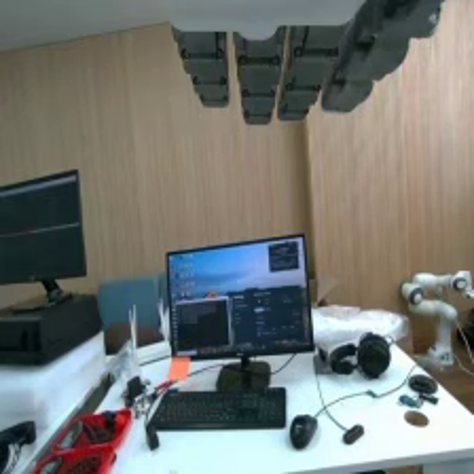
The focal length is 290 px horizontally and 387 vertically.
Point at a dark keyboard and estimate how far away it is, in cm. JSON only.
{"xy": [259, 409], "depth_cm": 91.3}
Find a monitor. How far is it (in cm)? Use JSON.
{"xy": [244, 299], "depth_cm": 108.9}
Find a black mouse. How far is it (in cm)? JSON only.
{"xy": [303, 426], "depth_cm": 79.3}
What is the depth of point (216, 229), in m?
2.89
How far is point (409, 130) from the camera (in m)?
2.61
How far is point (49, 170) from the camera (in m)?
2.89
